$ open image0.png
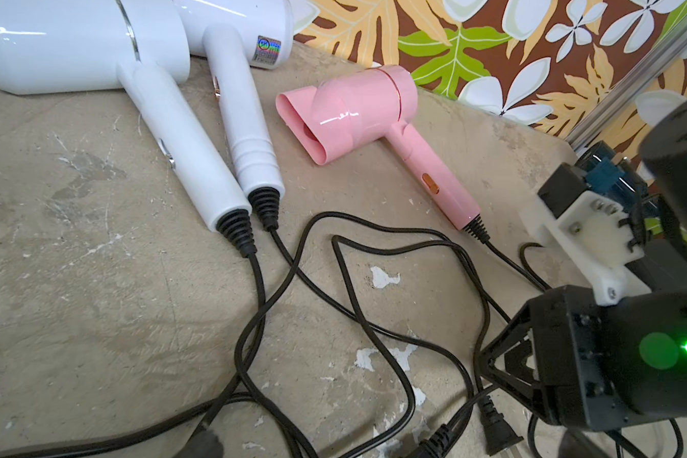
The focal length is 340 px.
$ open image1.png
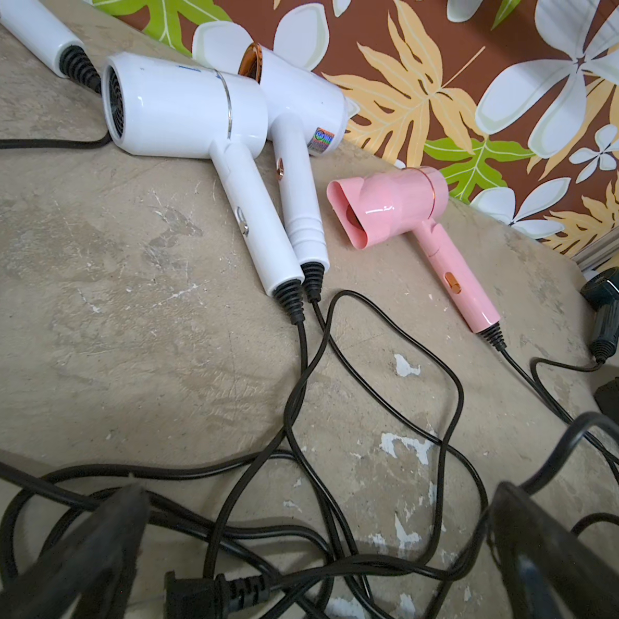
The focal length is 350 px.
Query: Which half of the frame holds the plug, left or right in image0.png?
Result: right
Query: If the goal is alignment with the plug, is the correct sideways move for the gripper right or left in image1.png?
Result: left
